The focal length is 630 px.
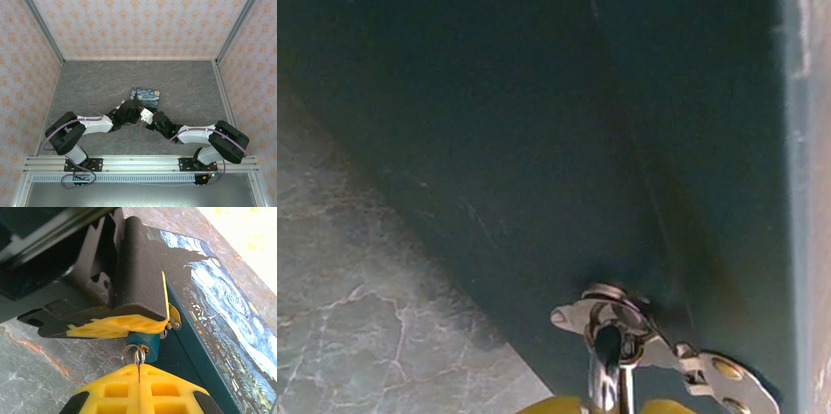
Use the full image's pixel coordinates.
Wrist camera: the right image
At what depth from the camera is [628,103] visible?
63 mm

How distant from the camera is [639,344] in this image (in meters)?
0.10

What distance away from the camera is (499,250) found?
114 mm

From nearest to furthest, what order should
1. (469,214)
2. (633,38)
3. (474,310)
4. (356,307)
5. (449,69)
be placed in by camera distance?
1. (633,38)
2. (449,69)
3. (469,214)
4. (356,307)
5. (474,310)

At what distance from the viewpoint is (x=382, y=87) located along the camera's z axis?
89 mm

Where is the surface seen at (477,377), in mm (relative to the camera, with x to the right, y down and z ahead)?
(-21, 48, 177)

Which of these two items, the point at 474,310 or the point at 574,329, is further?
the point at 474,310

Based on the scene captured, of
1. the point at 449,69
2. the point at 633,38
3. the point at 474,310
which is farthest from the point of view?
the point at 474,310

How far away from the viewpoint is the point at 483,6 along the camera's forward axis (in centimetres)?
6.4

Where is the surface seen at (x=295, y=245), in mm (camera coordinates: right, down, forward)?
(-48, 7, 119)

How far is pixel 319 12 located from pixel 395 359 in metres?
0.09

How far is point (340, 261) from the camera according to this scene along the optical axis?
12.8 cm

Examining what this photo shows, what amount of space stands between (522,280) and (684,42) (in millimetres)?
73

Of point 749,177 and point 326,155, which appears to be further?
point 326,155

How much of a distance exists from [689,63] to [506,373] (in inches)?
5.88

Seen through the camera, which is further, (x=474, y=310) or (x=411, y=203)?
(x=474, y=310)

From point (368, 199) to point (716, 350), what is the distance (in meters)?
0.07

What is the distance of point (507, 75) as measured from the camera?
71 millimetres

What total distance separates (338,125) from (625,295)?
5.6 centimetres

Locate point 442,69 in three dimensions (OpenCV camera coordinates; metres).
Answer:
(-0.013, -0.017, 0.077)

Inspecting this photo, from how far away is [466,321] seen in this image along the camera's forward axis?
165mm

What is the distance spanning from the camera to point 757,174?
0.06 meters

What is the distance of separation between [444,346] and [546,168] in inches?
3.68
